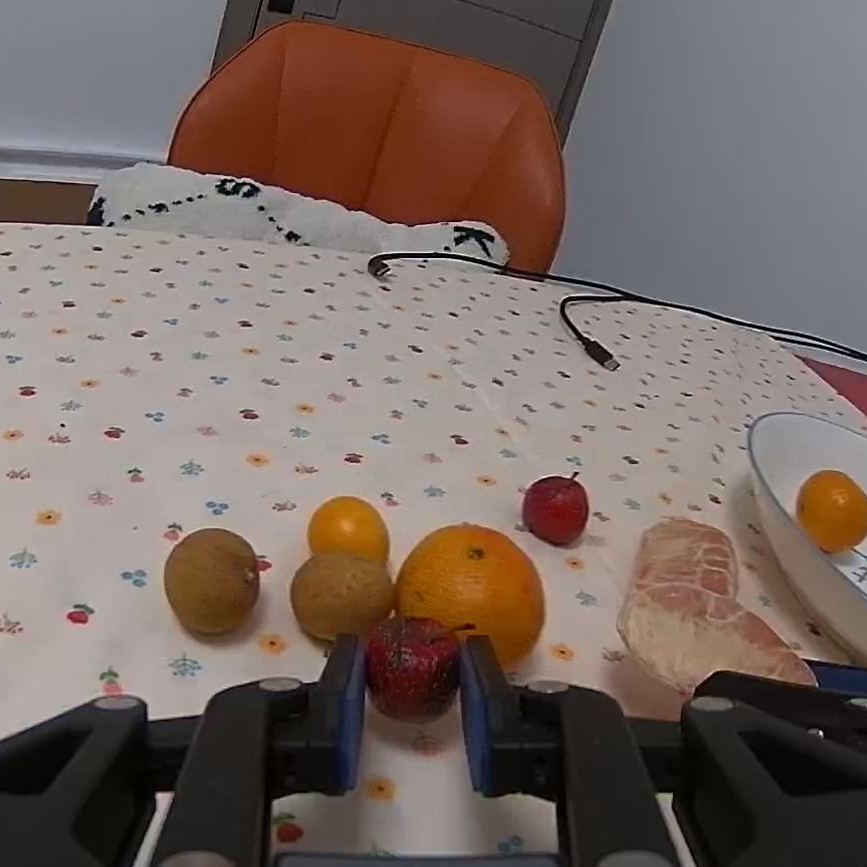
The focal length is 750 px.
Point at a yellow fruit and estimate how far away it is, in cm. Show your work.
Position in the image: (465, 578)
Edge pixels: (410, 552), (544, 621)
Span in pixels = sqrt((544 - 410)^2 + (621 - 552)^2) = 151 px
Physical span: about 4.0 cm
Distance from the camera = focal length * physical span / span in pixels = 750 * 4.0 / 151 = 19.9 cm
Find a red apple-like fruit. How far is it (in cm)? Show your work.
Position in the image: (555, 505)
Edge pixels: (556, 475), (556, 545)
Span in pixels = 545 - 475 = 70 px
Physical span: about 2.5 cm
Distance from the camera = focal length * physical span / span in pixels = 750 * 2.5 / 70 = 26.8 cm
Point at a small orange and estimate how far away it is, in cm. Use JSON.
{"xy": [834, 509], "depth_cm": 30.1}
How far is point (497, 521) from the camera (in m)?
0.276
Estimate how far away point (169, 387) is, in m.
0.293
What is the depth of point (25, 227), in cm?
40.4
